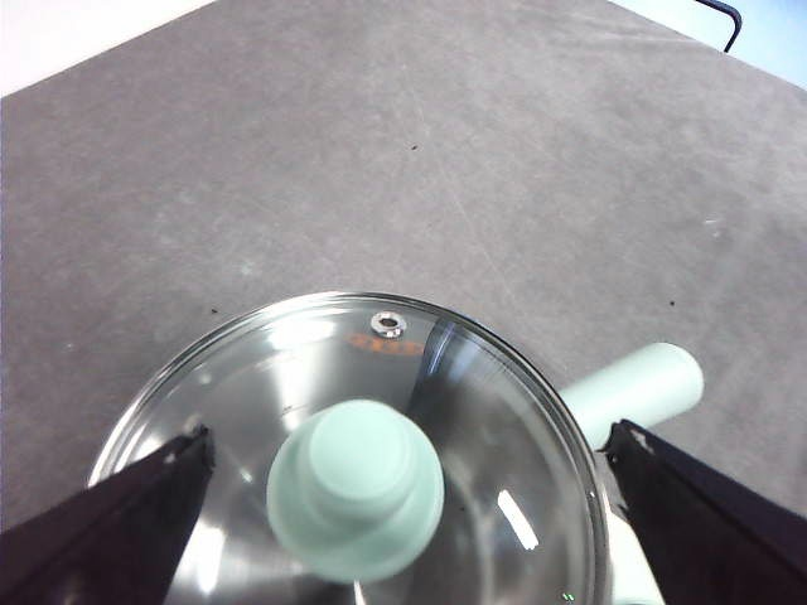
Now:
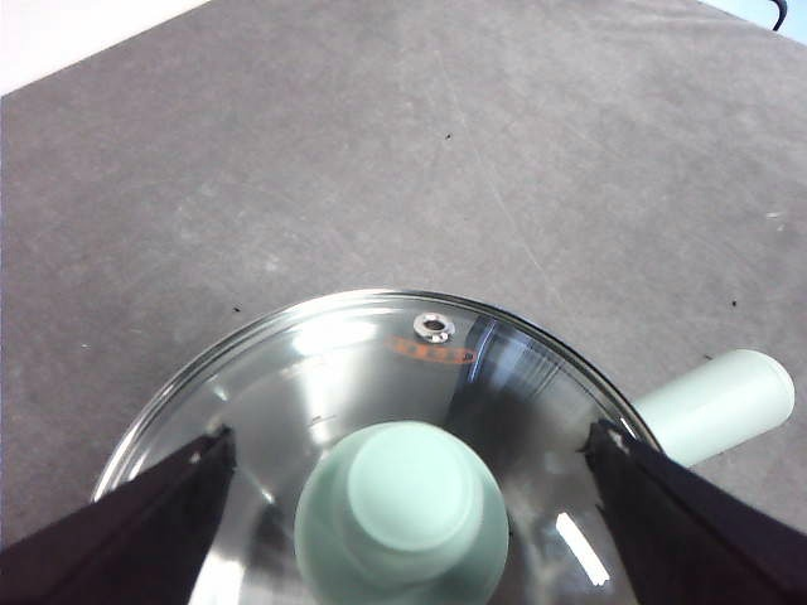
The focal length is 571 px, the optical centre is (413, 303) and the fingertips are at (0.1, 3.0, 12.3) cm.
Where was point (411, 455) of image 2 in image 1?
[361, 425]
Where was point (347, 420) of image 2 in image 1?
[314, 408]
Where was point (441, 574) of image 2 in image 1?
[384, 517]
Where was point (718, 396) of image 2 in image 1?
[636, 384]
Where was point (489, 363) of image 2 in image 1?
[436, 354]
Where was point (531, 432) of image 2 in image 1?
[469, 411]
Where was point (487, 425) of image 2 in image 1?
[432, 406]
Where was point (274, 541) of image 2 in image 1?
[250, 517]
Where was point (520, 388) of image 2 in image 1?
[461, 376]
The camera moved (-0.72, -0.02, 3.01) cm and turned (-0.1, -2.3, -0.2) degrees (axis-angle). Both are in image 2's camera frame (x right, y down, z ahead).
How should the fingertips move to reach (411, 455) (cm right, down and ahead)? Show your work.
In image 1: (361, 425)
Lens distortion: small
Without the rotation = (361, 425) rotated by (0.1, 2.3, 0.2) degrees = (384, 423)
Parallax in y = 423 - 455 = -32 px
Pixels from centre = 423 - 303 = 120 px
Depth = (focal length · move down - pixels from centre · move ahead) / parallax = (571 · (-0.02) - 120 · 3.01) / (-32) = (-11.42 - 361.2) / (-32) = -372.62 / (-32) = 11.6 cm
Right of the camera = (x - centre x) · depth / focal length = (411 - 413) · 11.6 / 571 = 0.0 cm
Down from the camera = (y - centre y) · depth / focal length = (455 - 303) · 11.6 / 571 = 3.1 cm
From the fingertips = (right, down, depth) - fingertips = (0.0, 3.1, 11.6) - (0.1, 3.0, 12.3) = (-0.1, 0.1, -0.7) cm
Between the fingers? yes
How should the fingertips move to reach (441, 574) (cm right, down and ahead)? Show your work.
In image 1: (384, 517)
Lens distortion: small
Without the rotation = (384, 517) rotated by (0.1, 2.3, 0.2) degrees = (406, 516)
Parallax in y = 516 - 574 = -58 px
Pixels from centre = 516 - 303 = 213 px
Depth = (focal length · move down - pixels from centre · move ahead) / parallax = (571 · (-0.02) - 213 · 3.01) / (-58) = (-11.42 - 641.13) / (-58) = -652.55 / (-58) = 11.3 cm
Right of the camera = (x - centre x) · depth / focal length = (441 - 413) · 11.3 / 571 = 0.6 cm
Down from the camera = (y - centre y) · depth / focal length = (574 - 303) · 11.3 / 571 = 5.4 cm
From the fingertips = (right, down, depth) - fingertips = (0.6, 5.4, 11.3) - (0.1, 3.0, 12.3) = (0.5, 2.4, -1.0) cm
Between the fingers? maybe
